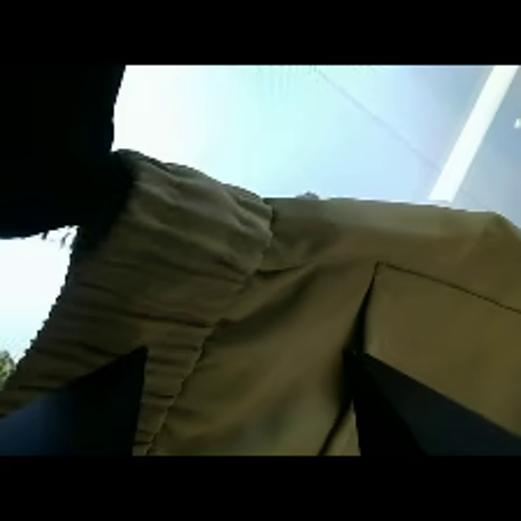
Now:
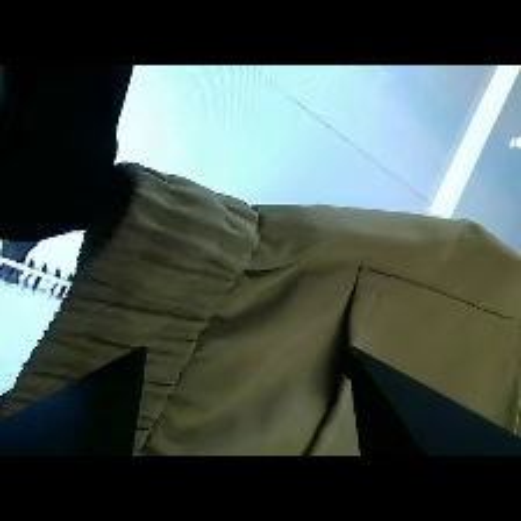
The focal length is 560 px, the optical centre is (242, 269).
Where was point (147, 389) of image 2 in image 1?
[147, 401]
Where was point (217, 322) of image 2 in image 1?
[224, 327]
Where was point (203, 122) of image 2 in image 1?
[209, 103]
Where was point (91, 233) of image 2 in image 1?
[85, 228]
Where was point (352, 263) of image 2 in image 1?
[369, 260]
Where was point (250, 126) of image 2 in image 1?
[260, 109]
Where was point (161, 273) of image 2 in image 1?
[163, 276]
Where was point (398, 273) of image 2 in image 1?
[418, 269]
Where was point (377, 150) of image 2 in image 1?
[397, 135]
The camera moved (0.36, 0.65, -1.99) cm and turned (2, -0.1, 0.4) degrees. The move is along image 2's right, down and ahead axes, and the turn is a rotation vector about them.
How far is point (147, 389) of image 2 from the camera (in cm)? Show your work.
Match in image 1: (147, 401)
Lens distortion: small
With the camera's turn undone = (147, 401) rotated by (-2, 0.1, -0.4) degrees = (148, 422)
Disparity in y = 422 - 389 = 33 px
Pixels from centre = 422 - 269 = 153 px
Depth = (focal length * move down - pixels from centre * move ahead) / disparity = (560 * 0.65 - 153 * (-1.99)) / 33 = (364 - (-304.47)) / 33 = 668.47 / 33 = 20.3 cm
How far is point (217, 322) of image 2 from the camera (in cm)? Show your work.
Match in image 1: (224, 327)
Lens distortion: small
With the camera's turn undone = (224, 327) rotated by (-2, 0.1, -0.4) degrees = (225, 347)
Disparity in y = 347 - 322 = 25 px
Pixels from centre = 347 - 269 = 78 px
Depth = (focal length * move down - pixels from centre * move ahead) / disparity = (560 * 0.65 - 78 * (-1.99)) / 25 = (364 - (-155.22)) / 25 = 519.22 / 25 = 20.8 cm
